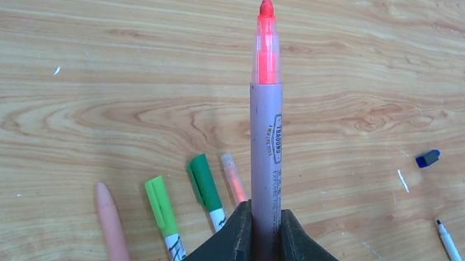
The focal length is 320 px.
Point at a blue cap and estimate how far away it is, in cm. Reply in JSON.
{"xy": [427, 158], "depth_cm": 35.3}
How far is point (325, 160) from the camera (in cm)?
30.0
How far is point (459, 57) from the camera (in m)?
0.47
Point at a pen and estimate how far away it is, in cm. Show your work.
Position in the image: (265, 121)
Edges: (251, 143), (282, 143)
Size in the image = 282 - 251 = 31 px
True size ≈ 1.1 cm
Depth = focal length · true size / size in the image = 320 · 1.1 / 31 = 11.4 cm
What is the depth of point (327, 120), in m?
0.32
